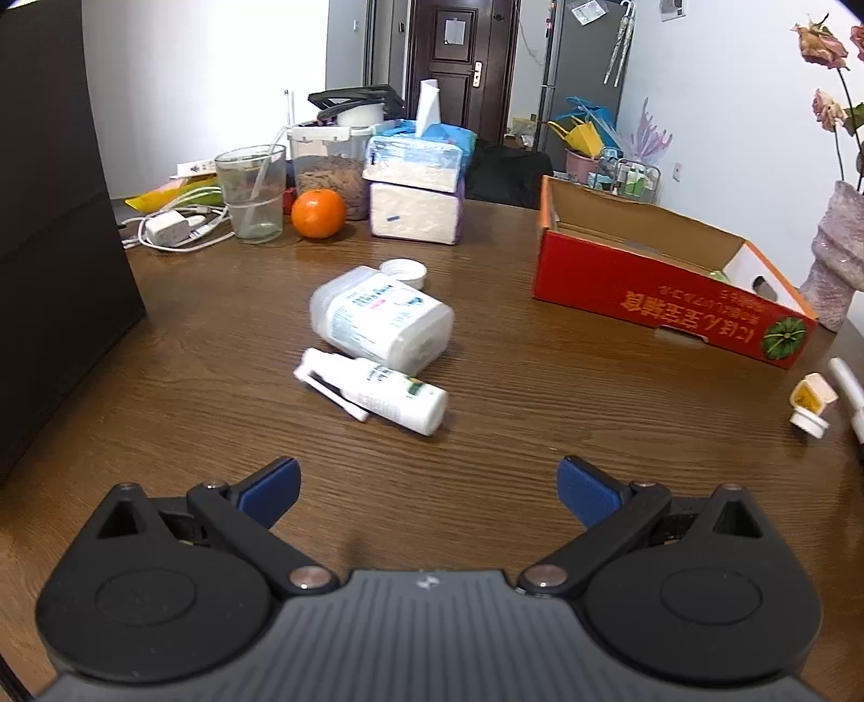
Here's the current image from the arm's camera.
Would the smaller bottle at (x=412, y=403) make it through a 2 centimetres-wide passage? (Y/N) Answer: N
Determine the distance from the smaller bottle at (x=412, y=403) to the box at (x=616, y=257). A rough figure will do. Answer: around 22 centimetres
The smaller bottle at (x=412, y=403) and the box at (x=616, y=257): which one is nearer to the camera? Answer: the smaller bottle
